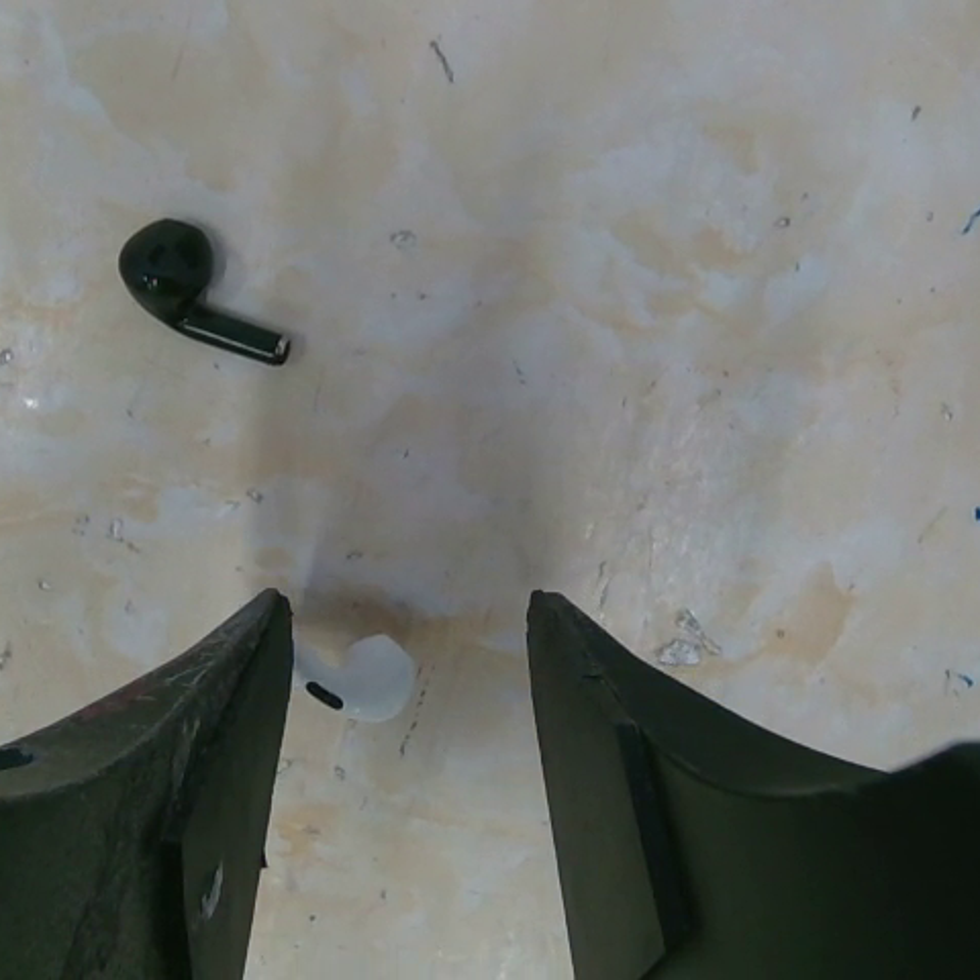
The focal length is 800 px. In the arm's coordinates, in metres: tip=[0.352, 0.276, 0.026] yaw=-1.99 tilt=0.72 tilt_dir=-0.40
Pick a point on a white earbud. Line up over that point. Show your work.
White earbud: pixel (368, 689)
Going straight down, the gripper lands at: (416, 592)
Error right in the picture ≈ -0.009 m
Error up in the picture ≈ -0.018 m
Picture right, in the arm's axes = (cos(yaw), sin(yaw)) = (cos(-1.99), sin(-1.99)) = (-0.407, -0.913)
Picture up, in the arm's axes = (-sin(yaw), cos(yaw)) = (0.913, -0.407)
Move = error right · picture right + error up · picture up = -0.009 · (-0.407, -0.913) + (-0.018) · (0.913, -0.407) = (-0.013, 0.016) m
New position = tip + move = (0.352, 0.276) + (-0.013, 0.016) = (0.339, 0.292) m
Length of the move = √((-0.013)² + 0.016²) = 0.021 m
Lined up to begin with (within 0.02 m)? 0.021 ≥ 0.02, so no
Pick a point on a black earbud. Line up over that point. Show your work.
Black earbud: pixel (170, 270)
Going straight down, the gripper lands at: (416, 592)
Error right in the picture ≈ -0.042 m
Error up in the picture ≈ 0.060 m
Picture right, in the arm's axes = (cos(yaw), sin(yaw)) = (cos(-1.99), sin(-1.99)) = (-0.407, -0.913)
Picture up, in the arm's axes = (-sin(yaw), cos(yaw)) = (0.913, -0.407)
Move = error right · picture right + error up · picture up = -0.042 · (-0.407, -0.913) + 0.060 · (0.913, -0.407) = (0.072, 0.014) m
New position = tip + move = (0.352, 0.276) + (0.072, 0.014) = (0.424, 0.290) m
Length of the move = √(0.072² + 0.014²) = 0.073 m
Lined up to begin with (within 0.02 m)? 0.073 ≥ 0.02, so no
